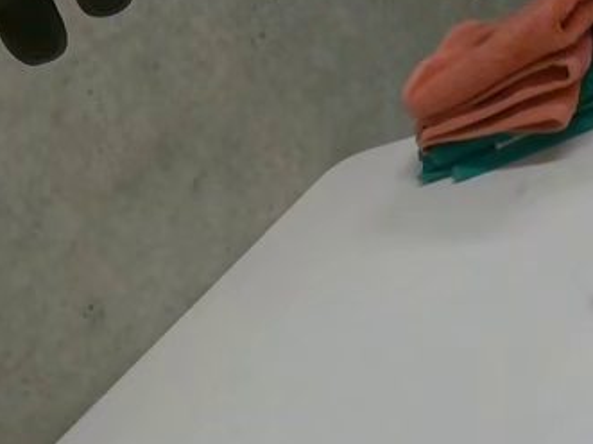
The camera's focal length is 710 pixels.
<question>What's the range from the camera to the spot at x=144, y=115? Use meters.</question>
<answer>The depth is 0.818 meters.</answer>
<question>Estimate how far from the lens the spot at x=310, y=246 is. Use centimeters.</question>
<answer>Looks like 77.3 centimeters.</answer>
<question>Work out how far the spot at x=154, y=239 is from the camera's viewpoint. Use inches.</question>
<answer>It's about 31.6 inches away.</answer>
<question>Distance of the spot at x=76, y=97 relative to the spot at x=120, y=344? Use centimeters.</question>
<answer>Estimated: 27.0 centimeters.</answer>
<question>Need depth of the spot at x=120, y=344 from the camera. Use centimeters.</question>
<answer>Estimated at 75.2 centimeters.</answer>
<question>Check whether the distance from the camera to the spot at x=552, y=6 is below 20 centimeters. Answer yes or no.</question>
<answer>No.</answer>
